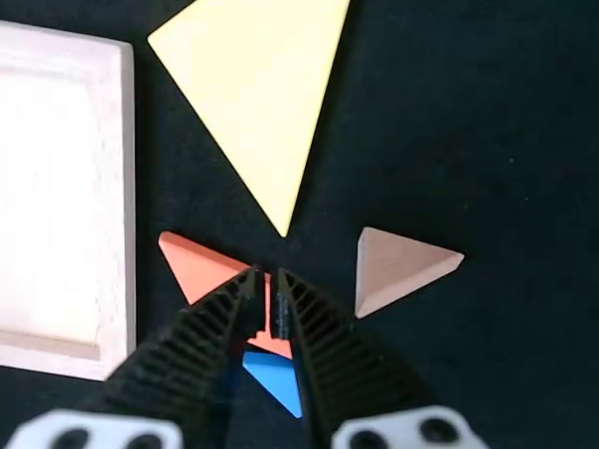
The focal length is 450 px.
Query: Say how far the plain wooden triangle at column 397, row 268 is from the point at column 12, row 245. Measure in centimeters. Answer in a sentence.
Result: In the real scene, the plain wooden triangle at column 397, row 268 and the point at column 12, row 245 are separated by 12.7 cm, point to point.
Query: nearer the camera? the point at column 1, row 326 or the plain wooden triangle at column 397, row 268
Answer in a sentence.
Result: Comparing how far the point at column 1, row 326 and the plain wooden triangle at column 397, row 268 are from the camera, the nearer is the plain wooden triangle at column 397, row 268.
Query: For this image, determine the depth of the point at column 12, row 245. Measure in centimeters. Answer in a sentence.
Result: The point at column 12, row 245 appears at a camera distance of 15.1 cm.
Query: What is the depth value of the point at column 368, row 147 in centimeters? Answer in a sentence.
Result: The point at column 368, row 147 is at a depth of 13.5 cm.
Query: What depth would a depth sensor at the camera report for the point at column 416, row 87 in centimeters? Answer in a sentence.
Result: Looking through the camera, the point at column 416, row 87 is about 12.7 cm away.
